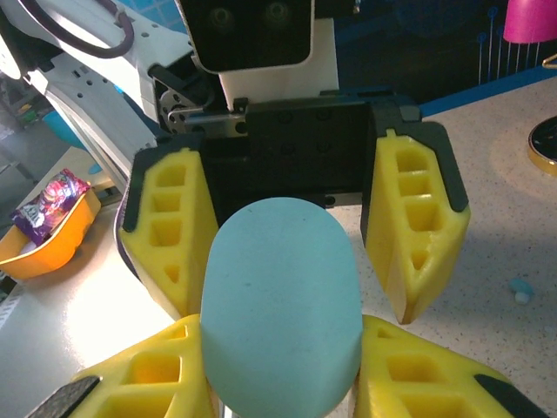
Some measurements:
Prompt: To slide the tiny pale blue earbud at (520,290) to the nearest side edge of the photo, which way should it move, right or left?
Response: Right

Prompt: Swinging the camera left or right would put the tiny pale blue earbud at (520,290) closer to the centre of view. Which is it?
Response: Right

